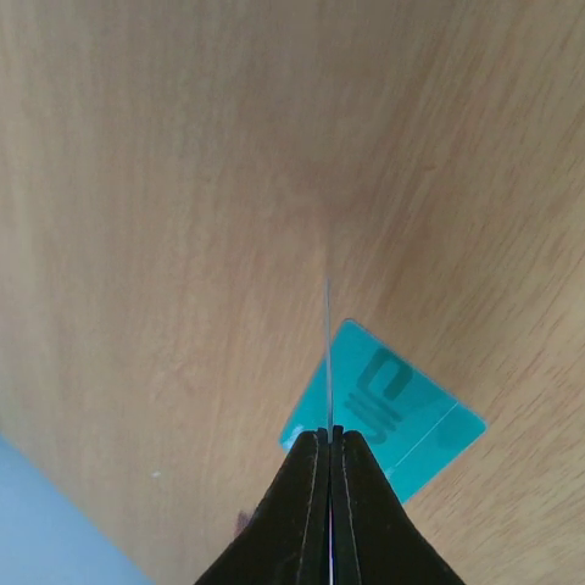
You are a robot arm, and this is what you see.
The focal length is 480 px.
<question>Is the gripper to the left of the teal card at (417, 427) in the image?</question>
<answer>Yes</answer>
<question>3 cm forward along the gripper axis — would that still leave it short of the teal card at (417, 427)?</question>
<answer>Yes</answer>
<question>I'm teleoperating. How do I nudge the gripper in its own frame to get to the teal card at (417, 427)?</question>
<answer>2.8 cm right, then 3.7 cm down, then 5.0 cm forward</answer>
